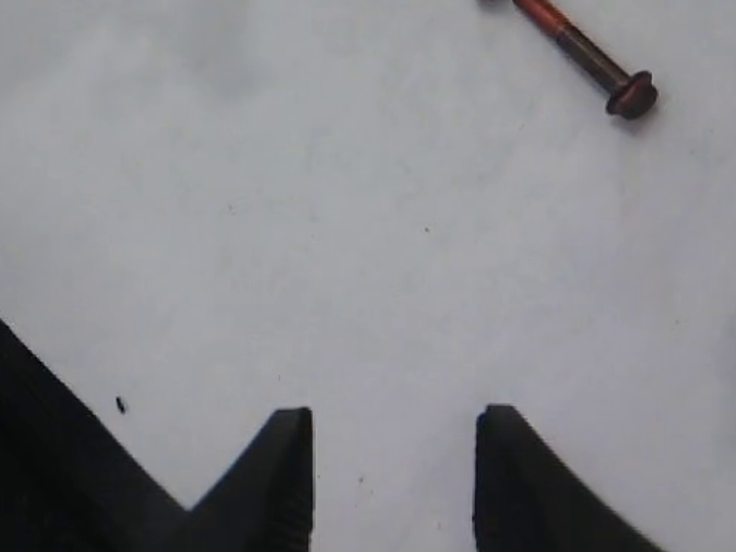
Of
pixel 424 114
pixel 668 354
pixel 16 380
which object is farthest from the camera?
pixel 16 380

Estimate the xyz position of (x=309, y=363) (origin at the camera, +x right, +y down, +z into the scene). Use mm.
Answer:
(-25, 38, 317)

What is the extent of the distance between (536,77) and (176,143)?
17.2 centimetres

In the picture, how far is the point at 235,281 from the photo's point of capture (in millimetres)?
333

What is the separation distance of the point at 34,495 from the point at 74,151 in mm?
167

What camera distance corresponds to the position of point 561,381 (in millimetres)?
281

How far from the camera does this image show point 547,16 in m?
0.28

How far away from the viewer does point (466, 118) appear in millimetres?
303

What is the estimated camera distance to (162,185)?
13.85 inches

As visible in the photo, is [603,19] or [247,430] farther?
[247,430]

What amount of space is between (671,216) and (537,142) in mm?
59

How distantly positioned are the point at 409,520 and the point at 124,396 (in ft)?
0.48

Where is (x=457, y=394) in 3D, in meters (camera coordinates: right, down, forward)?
(0.036, 0.047, 0.294)

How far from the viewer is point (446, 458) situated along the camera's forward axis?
0.29 m

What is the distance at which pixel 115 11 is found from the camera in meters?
0.37

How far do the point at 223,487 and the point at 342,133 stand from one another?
0.25 metres

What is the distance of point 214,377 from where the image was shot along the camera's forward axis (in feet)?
1.09

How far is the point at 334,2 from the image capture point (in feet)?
1.08

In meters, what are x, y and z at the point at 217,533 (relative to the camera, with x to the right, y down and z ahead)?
(-0.017, 0.028, 0.083)

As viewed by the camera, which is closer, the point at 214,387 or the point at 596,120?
the point at 596,120

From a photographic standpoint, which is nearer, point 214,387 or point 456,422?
point 456,422

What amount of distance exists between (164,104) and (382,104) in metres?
0.11

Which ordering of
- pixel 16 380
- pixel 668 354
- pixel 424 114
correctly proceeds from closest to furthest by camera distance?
1. pixel 668 354
2. pixel 424 114
3. pixel 16 380
